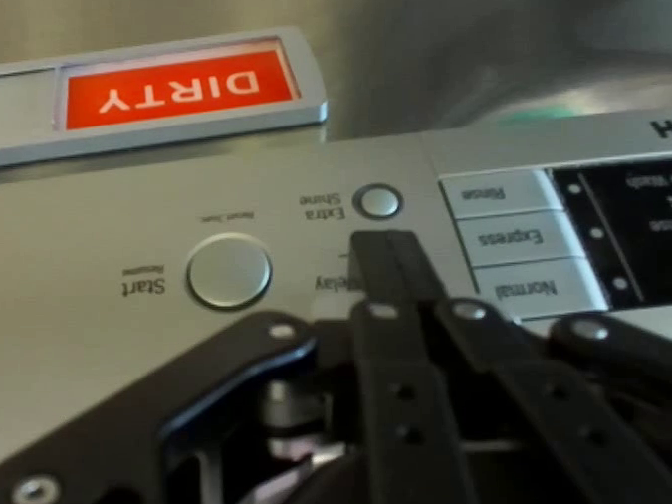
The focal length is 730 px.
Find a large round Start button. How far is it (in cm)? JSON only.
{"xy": [230, 272], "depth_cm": 18.3}
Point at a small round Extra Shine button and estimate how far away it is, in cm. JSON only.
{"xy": [377, 200], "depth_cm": 19.6}
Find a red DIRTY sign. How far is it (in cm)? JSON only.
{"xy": [184, 90], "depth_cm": 24.9}
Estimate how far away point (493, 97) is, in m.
0.261
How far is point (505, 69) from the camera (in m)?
0.275
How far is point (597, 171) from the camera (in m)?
0.201
